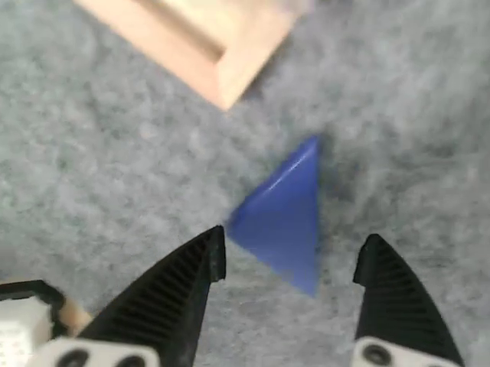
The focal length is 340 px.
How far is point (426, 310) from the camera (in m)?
0.09
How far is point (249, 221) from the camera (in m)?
0.13
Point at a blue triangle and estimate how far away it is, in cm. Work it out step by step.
Position in the image: (287, 219)
Edges: (230, 214), (318, 215)
Size in the image = sqrt((318 - 230)**2 + (215 - 214)**2) = 88 px
True size ~ 3.3 cm
Depth = focal length * true size / size in the image = 340 * 3.3 / 88 = 12.8 cm
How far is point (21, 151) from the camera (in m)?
0.13
